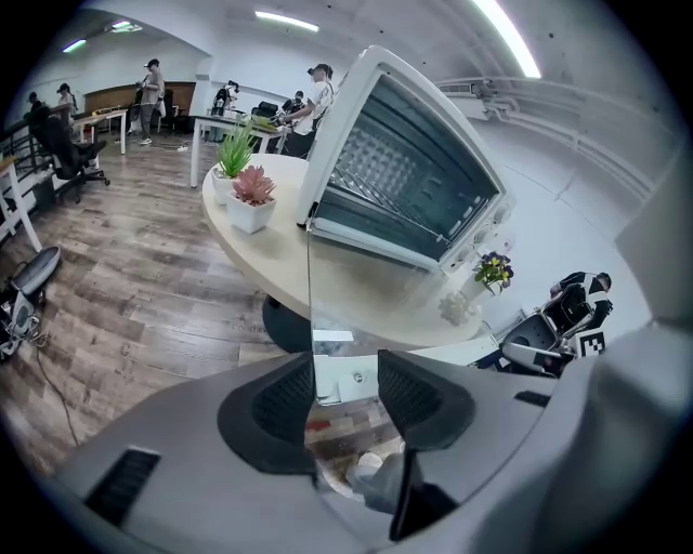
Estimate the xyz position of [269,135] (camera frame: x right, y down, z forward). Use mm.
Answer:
(-669, -1230, 1132)

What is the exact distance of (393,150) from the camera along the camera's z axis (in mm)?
377

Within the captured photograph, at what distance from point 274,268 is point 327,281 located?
2.63 inches

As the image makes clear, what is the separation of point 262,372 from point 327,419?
2.790 feet

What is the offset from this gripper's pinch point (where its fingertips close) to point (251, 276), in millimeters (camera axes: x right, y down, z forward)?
(-116, -49, 68)

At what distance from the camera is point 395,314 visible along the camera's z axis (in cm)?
17.9

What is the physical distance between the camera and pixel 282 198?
319 millimetres

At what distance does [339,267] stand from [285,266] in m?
0.078

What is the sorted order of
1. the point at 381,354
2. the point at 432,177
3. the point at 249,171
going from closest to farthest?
the point at 381,354 → the point at 249,171 → the point at 432,177

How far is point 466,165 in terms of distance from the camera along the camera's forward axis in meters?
0.232

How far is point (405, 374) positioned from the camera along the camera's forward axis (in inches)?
2.75

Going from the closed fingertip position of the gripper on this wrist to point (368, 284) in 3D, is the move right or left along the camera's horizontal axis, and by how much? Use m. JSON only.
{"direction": "right", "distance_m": 0.024}

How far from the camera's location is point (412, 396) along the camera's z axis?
0.063 m

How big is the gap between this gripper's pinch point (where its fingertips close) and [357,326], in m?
0.040

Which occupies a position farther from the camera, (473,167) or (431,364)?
(473,167)

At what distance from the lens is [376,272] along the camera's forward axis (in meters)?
0.223

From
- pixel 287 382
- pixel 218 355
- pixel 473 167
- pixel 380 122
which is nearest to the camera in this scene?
pixel 287 382

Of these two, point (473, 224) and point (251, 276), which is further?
point (473, 224)

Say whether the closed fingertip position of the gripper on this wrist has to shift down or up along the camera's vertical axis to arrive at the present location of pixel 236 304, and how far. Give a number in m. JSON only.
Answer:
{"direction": "down", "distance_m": 0.126}

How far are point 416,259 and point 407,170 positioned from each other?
29.1 centimetres

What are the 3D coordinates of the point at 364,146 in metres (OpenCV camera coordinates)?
(0.054, -0.331, 0.364)

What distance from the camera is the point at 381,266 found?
0.268 meters

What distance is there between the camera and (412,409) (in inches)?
2.44

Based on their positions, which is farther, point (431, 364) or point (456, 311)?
point (456, 311)

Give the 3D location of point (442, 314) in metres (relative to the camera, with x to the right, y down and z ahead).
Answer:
(0.151, 0.064, 0.224)

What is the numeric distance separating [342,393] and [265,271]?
146 millimetres
